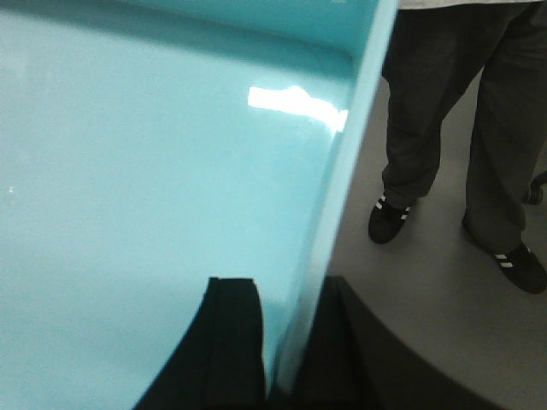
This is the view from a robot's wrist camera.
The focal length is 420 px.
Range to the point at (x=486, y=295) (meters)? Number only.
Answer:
1.179
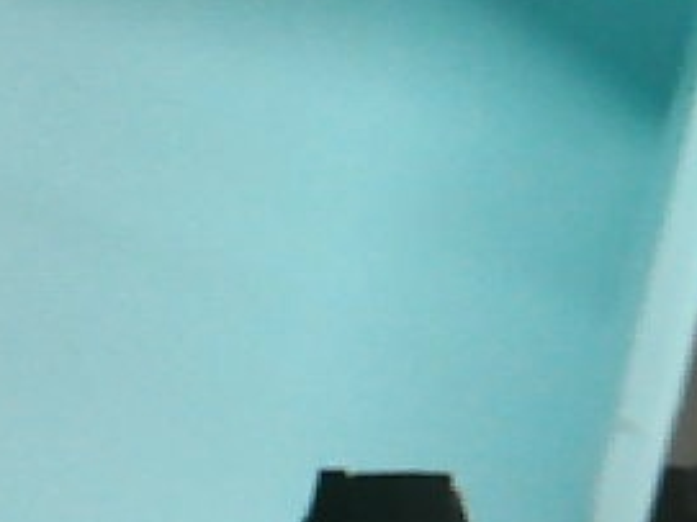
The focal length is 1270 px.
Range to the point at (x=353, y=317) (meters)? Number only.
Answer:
0.207
